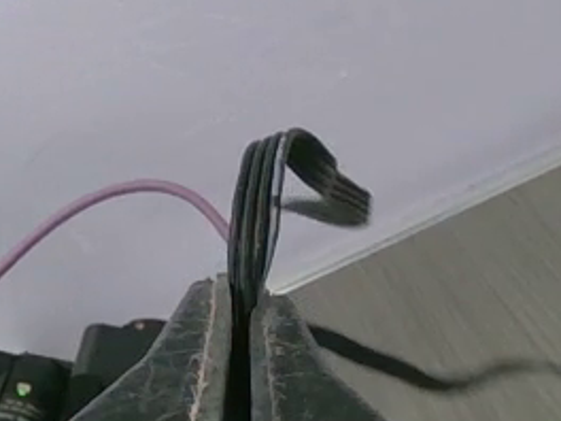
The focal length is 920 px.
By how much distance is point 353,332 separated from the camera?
2.873ft

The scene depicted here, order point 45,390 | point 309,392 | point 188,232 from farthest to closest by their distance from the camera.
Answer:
point 188,232, point 45,390, point 309,392

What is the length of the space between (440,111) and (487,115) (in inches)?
2.23

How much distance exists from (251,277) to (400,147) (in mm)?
852

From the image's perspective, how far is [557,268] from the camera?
0.86 m

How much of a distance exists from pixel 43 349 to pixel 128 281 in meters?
0.12

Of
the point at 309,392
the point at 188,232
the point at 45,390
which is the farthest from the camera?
the point at 188,232

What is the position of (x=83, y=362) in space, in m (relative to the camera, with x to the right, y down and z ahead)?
(-0.103, 0.080, 0.481)

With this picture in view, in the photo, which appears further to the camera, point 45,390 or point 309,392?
point 45,390

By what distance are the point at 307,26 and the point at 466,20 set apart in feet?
0.55

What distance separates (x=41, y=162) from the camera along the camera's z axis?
86.8 centimetres

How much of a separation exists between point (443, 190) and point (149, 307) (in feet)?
1.14

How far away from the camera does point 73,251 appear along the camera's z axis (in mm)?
938

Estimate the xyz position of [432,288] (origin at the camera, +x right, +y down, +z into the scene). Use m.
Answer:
(0.145, 0.074, 0.888)

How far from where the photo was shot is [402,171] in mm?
996

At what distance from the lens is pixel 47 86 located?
82.5 centimetres

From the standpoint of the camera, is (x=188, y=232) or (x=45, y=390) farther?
(x=188, y=232)

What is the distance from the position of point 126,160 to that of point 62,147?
2.50 inches

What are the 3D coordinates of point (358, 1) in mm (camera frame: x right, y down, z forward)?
(73, -197, 866)

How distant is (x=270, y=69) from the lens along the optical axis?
34.69 inches

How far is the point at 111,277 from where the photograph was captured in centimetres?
96.9

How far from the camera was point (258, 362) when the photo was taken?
0.11m

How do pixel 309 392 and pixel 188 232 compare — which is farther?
pixel 188 232
